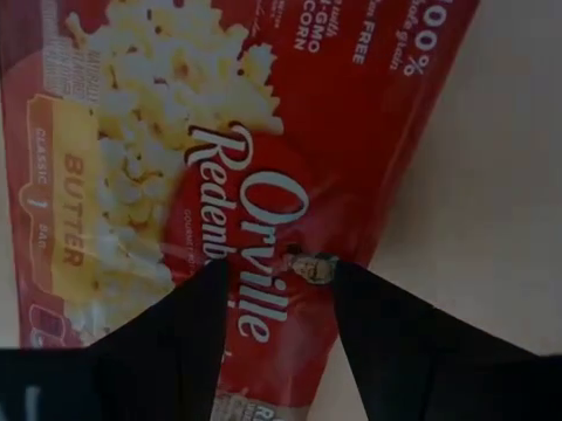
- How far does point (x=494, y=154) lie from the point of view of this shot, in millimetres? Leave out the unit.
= 100
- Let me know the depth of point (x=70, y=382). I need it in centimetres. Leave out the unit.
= 3.3
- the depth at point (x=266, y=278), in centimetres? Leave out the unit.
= 10.6
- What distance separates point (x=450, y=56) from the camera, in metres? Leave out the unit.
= 0.086
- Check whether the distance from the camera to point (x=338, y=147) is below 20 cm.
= Yes
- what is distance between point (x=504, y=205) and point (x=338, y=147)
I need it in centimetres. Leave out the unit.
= 4.9
